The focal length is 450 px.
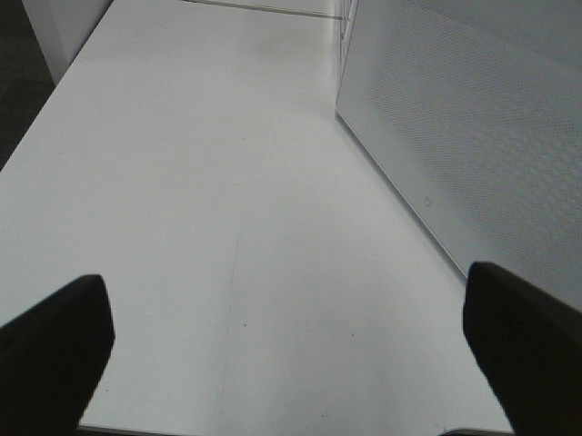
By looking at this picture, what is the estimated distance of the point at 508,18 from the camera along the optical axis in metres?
0.298

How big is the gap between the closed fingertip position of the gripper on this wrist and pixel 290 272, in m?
0.300

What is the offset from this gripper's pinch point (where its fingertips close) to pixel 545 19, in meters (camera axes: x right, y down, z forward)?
(0.155, -0.140, 0.154)

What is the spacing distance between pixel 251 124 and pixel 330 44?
0.211 meters

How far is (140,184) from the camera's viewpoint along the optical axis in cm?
47.0

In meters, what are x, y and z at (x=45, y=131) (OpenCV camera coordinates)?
(-0.273, -0.075, 0.509)

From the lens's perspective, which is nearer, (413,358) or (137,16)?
(413,358)

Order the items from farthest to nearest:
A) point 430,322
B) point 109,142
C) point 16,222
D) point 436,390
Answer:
1. point 109,142
2. point 16,222
3. point 430,322
4. point 436,390

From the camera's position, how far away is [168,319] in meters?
0.381

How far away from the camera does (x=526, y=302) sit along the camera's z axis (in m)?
0.095

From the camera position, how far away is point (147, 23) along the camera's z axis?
2.177 ft

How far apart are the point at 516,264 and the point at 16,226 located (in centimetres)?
44.0

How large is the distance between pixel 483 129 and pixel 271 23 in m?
0.440

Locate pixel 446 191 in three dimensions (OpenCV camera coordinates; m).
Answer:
(0.142, -0.006, 0.407)

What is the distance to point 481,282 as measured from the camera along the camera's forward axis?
112mm

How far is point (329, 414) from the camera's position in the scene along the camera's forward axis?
1.125 feet

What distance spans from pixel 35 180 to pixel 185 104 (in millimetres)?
189

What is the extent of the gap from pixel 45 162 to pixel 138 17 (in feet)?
0.984

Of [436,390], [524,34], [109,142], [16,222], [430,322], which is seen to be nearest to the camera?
[524,34]

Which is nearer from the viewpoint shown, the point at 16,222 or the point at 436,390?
the point at 436,390

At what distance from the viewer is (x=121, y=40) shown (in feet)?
2.068

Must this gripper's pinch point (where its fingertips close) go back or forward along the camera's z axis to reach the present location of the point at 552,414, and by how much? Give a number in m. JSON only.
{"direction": "back", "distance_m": 0.034}

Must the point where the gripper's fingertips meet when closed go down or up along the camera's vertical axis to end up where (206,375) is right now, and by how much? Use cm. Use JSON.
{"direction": "down", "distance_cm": 10.8}

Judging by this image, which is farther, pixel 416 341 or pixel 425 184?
pixel 425 184

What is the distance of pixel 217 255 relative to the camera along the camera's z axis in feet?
1.389

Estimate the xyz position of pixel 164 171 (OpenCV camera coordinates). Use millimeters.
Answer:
(-135, -29, 484)

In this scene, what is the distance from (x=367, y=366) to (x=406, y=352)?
1.41 inches
